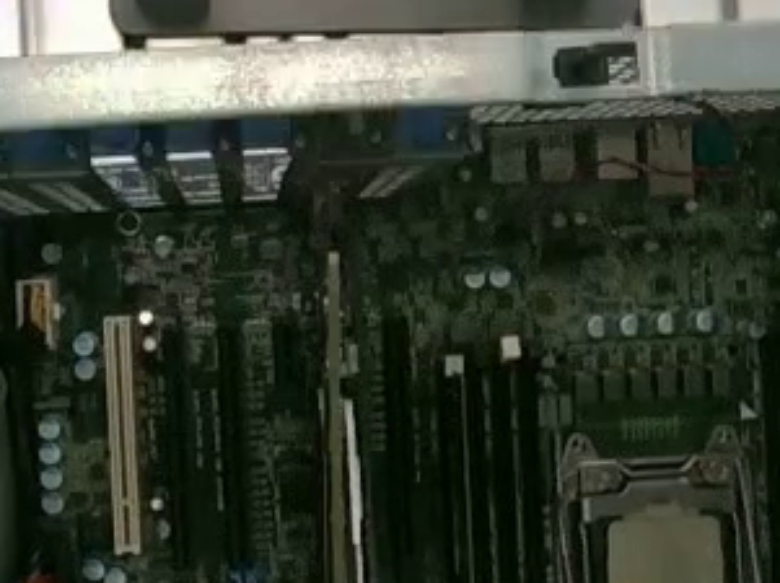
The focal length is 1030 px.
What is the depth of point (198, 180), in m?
0.320
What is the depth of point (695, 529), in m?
0.382
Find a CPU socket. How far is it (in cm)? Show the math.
Position in the image: (659, 558)
Edges: (559, 569), (756, 561)
Size in pixels = √((756 − 559)² + (569 − 561)²) = 197 px
Physical size ≈ 7.5 cm
Depth = focal length × physical size ÷ size in pixels = 1030 × 7.5 ÷ 197 = 39.2 cm
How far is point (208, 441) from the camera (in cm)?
38.3
